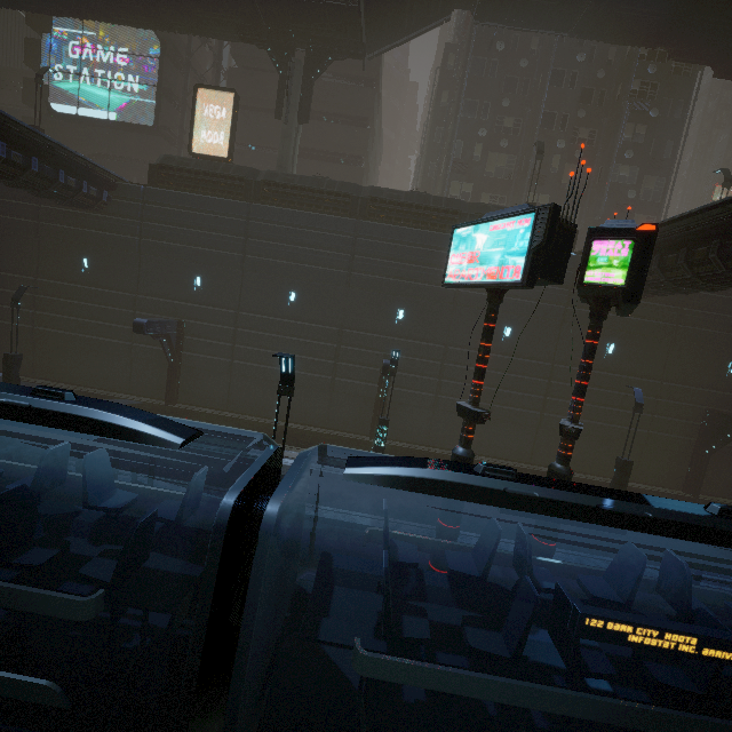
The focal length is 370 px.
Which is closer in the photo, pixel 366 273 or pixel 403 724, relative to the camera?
pixel 403 724

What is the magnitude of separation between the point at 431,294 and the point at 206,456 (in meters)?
13.8

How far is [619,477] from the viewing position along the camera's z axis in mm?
16047

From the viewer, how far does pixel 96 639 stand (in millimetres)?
5480

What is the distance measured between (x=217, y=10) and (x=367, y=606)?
30.9 m

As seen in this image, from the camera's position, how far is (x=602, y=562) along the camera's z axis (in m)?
12.3

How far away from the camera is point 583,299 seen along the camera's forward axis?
29.7ft

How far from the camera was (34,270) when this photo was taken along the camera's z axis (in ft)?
69.9

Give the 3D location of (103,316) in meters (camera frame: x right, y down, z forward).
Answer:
(-15.22, -2.88, 21.22)

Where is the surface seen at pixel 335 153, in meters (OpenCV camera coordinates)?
(-2.56, -17.94, 30.95)

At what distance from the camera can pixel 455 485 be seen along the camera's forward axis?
13.6 ft

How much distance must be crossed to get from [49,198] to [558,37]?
114ft

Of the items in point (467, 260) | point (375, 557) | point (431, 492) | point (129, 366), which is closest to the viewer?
point (431, 492)

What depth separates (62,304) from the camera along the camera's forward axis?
21250mm

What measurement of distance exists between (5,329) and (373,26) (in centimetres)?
2818

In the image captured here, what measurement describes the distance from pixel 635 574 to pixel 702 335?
2122cm

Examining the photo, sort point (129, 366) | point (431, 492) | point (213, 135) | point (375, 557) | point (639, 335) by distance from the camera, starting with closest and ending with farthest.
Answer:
point (431, 492) < point (375, 557) < point (639, 335) < point (129, 366) < point (213, 135)

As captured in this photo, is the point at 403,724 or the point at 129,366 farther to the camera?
the point at 129,366

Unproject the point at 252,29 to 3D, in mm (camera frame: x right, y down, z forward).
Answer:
(-6967, -20621, 22406)

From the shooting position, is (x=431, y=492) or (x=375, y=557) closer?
(x=431, y=492)

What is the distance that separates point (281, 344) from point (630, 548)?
721 inches

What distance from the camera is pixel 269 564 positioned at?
3.70 metres

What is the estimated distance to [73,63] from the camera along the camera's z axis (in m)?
29.6
